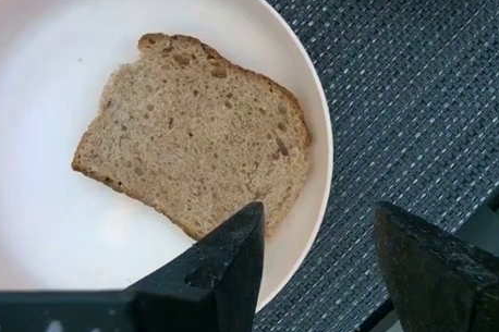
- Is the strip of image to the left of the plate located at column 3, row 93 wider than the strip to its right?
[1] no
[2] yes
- [1]
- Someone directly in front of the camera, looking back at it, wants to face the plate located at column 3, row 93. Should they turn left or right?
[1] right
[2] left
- [1]
